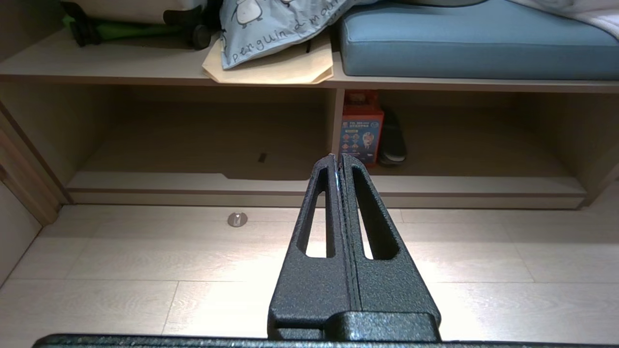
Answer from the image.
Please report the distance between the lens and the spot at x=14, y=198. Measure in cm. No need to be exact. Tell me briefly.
The spot at x=14, y=198 lies at roughly 82 cm from the camera.
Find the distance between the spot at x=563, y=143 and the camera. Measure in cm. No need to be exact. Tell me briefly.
The range from the camera to the spot at x=563, y=143 is 104 cm.
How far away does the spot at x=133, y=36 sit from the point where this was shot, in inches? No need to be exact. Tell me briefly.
The range from the camera to the spot at x=133, y=36 is 33 in.
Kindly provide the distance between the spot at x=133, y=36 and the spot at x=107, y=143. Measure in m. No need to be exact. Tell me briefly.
Measured point to point, the spot at x=133, y=36 and the spot at x=107, y=143 are 0.41 m apart.
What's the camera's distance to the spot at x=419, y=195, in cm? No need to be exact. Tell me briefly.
The spot at x=419, y=195 has a depth from the camera of 95 cm.
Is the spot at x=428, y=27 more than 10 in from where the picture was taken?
yes
